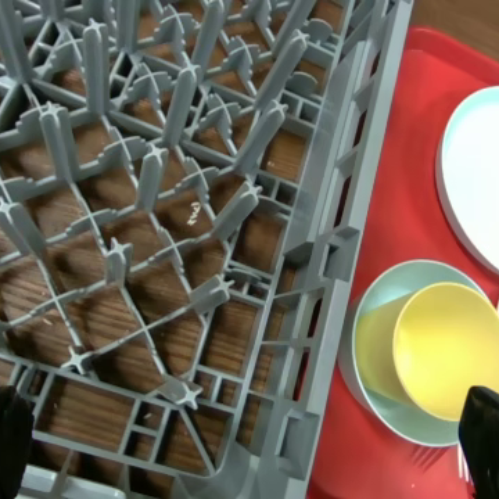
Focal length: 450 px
Query: Does the yellow cup near (x=451, y=351) lie within pixel columns width / 2 to width?
(A) no
(B) yes
Result: (B) yes
Query: Of the two upright gridlines in a rule-of-thirds overlay, which one, left or right, is closer to the yellow cup near (x=451, y=351)?
(A) left
(B) right
Result: (B) right
